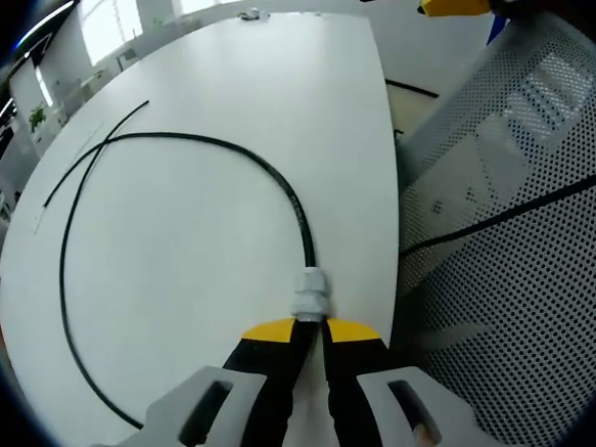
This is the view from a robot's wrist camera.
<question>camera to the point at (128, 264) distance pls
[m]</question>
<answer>0.145 m</answer>
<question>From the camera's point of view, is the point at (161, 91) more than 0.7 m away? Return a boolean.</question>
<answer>false</answer>
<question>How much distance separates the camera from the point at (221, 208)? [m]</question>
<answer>0.168 m</answer>
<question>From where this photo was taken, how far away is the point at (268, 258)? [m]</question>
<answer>0.146 m</answer>
